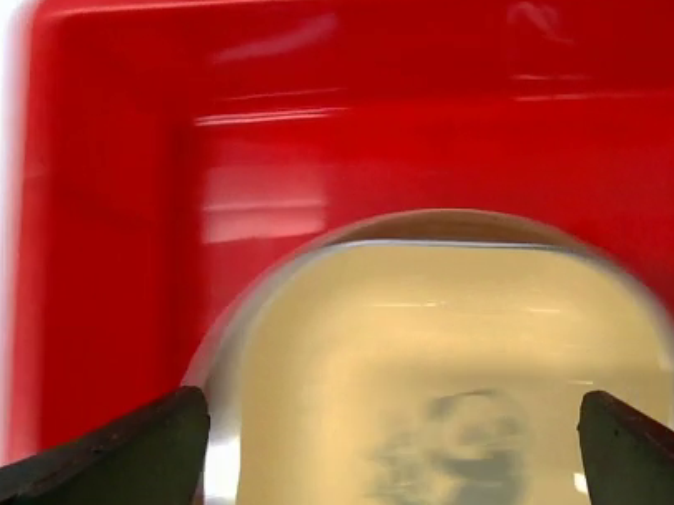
Operator: Which side border of the image, left or right, has less space between it and the red rectangular plastic bin at x=649, y=101?
Robot: right
Operator: Swinging the camera to the left, is the red rectangular plastic bin at x=649, y=101 lost from view earlier or later than the middle of the current shot?
Robot: earlier
